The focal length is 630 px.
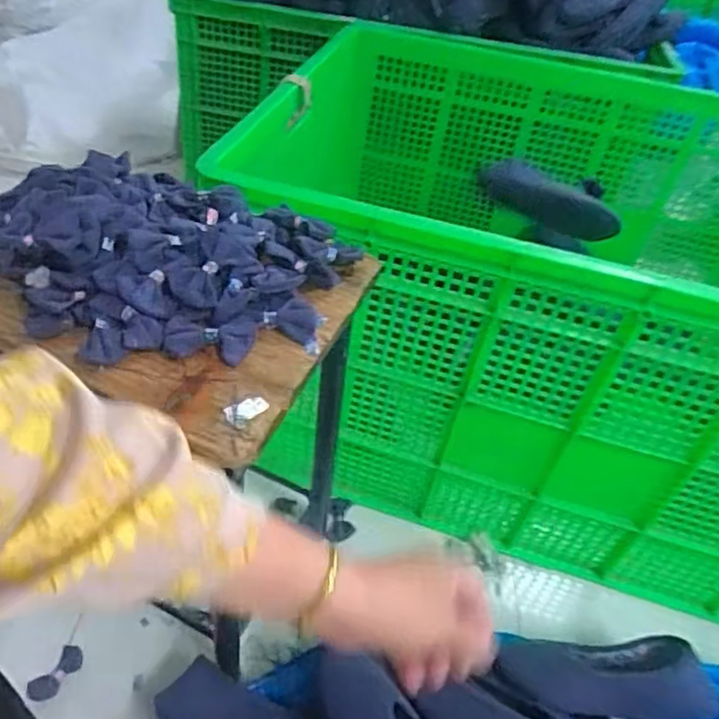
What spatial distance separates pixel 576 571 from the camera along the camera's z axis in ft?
3.353

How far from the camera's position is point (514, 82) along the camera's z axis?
1183mm

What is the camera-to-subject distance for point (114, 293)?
510 mm

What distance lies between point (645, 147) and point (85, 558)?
1234 millimetres

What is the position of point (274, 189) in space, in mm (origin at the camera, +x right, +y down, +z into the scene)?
(-96, -189, 677)

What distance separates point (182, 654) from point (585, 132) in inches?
44.74

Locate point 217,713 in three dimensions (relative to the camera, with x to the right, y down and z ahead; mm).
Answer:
(-161, 395, 708)

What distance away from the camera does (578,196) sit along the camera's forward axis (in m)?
0.950

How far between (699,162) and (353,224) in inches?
33.74

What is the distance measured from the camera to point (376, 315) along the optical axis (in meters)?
0.789

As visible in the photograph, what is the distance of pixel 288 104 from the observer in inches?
36.49

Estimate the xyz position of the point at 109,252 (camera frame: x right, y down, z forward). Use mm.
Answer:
(-212, -91, 510)

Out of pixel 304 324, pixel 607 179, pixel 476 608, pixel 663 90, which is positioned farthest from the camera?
pixel 607 179

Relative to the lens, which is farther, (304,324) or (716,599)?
(716,599)

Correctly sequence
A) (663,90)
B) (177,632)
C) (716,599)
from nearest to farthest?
1. (177,632)
2. (716,599)
3. (663,90)

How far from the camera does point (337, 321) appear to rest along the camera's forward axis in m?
0.570

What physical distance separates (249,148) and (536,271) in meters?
0.458

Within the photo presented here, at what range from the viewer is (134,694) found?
0.813 metres

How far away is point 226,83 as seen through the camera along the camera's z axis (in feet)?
4.425

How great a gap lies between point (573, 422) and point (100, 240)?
60.6 centimetres

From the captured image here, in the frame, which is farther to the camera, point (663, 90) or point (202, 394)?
point (663, 90)

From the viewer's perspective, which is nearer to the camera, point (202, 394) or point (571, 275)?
point (202, 394)

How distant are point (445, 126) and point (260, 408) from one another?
99.5 centimetres
